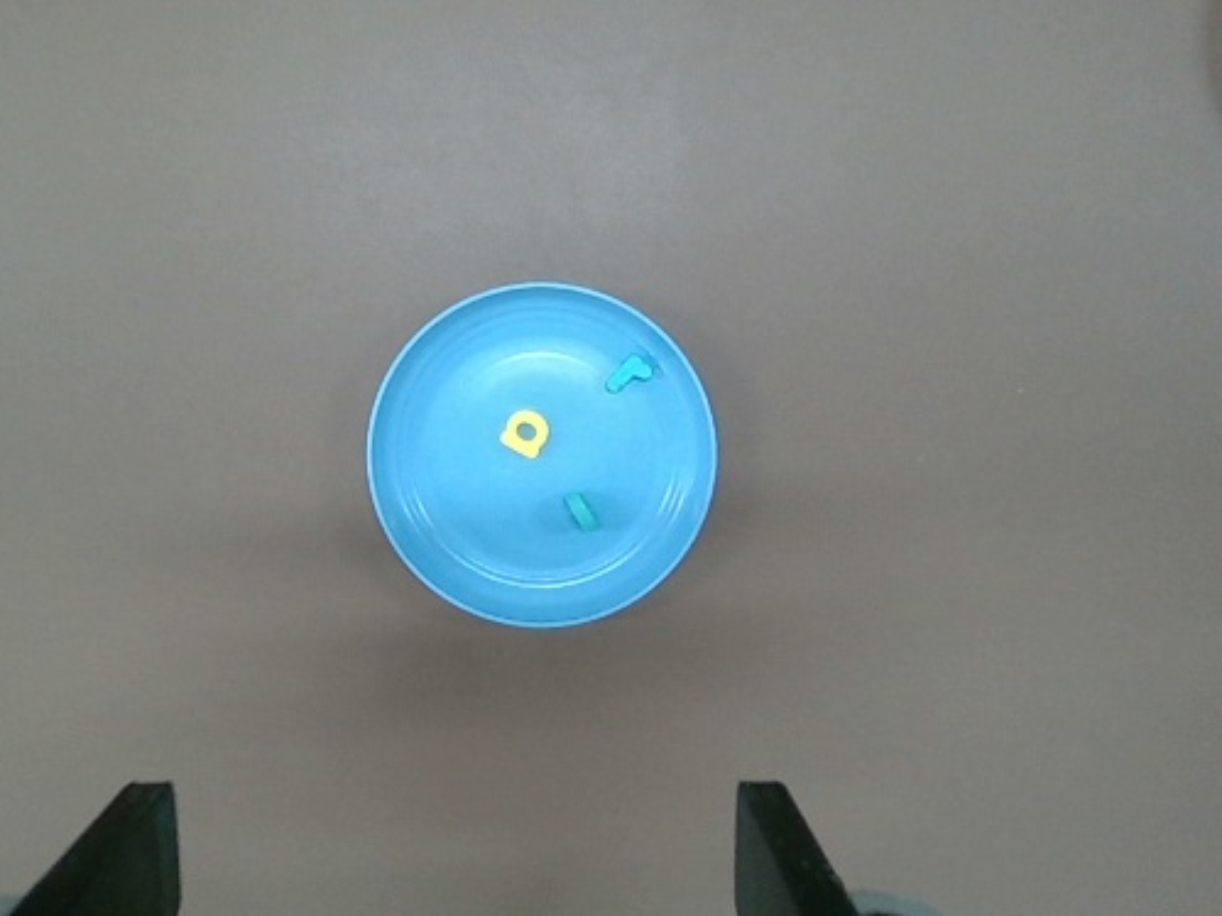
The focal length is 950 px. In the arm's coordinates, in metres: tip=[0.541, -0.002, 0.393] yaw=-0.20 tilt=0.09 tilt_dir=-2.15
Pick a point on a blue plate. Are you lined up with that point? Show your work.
Blue plate: pixel (542, 420)
Going straight down, the gripper lands at: (524, 435)
Offset right in the picture ≈ 0.010 m
Offset up in the picture ≈ 0.009 m
Picture right, in the arm's axes = (cos(yaw), sin(yaw)) = (cos(-0.20), sin(-0.20)) = (0.980, -0.199)
Picture up, in the arm's axes = (-sin(yaw), cos(yaw)) = (0.199, 0.980)
Move = offset right * picture right + offset up * picture up = 0.010 * (0.980, -0.199) + 0.009 * (0.199, 0.980) = (0.012, 0.007) m
Goal = tip + move = (0.541, -0.002) + (0.012, 0.007) = (0.553, 0.005) m
Distance to move = sqrt(0.012^2 + 0.007^2) = 0.014 m
Lined up (within 0.02 m)? 0.014 < 0.02, so yes
